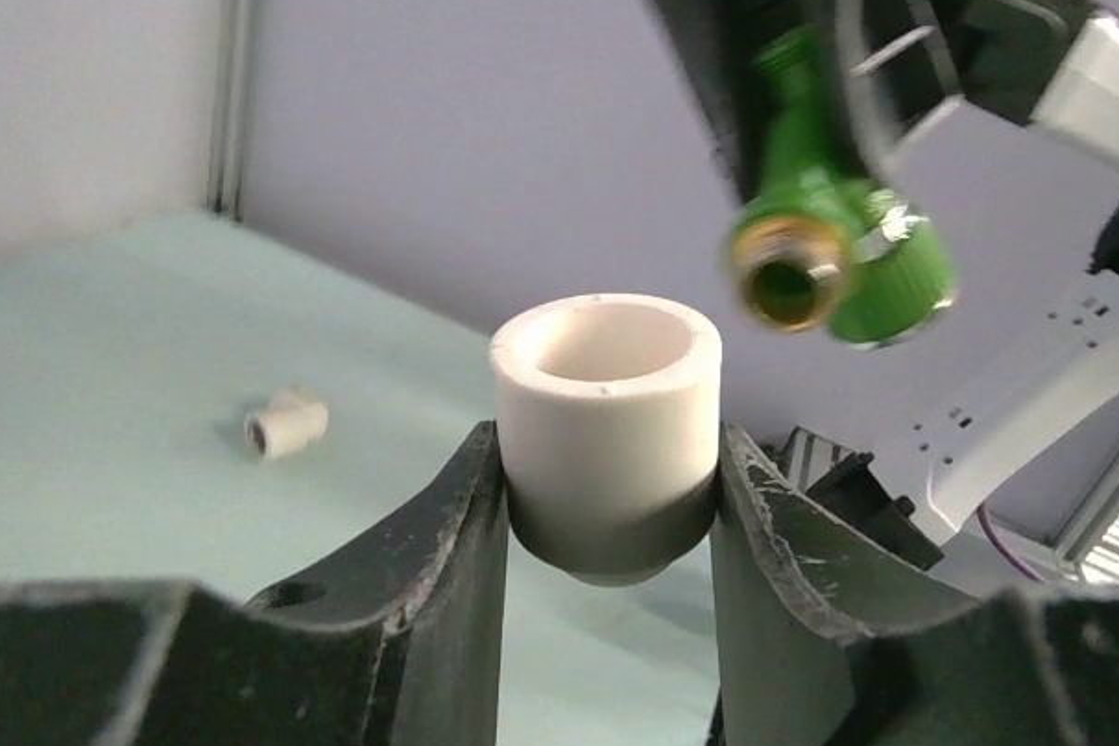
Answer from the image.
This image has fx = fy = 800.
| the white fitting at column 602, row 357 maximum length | 5 cm |
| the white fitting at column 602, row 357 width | 3 cm |
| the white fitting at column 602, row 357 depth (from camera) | 13 cm |
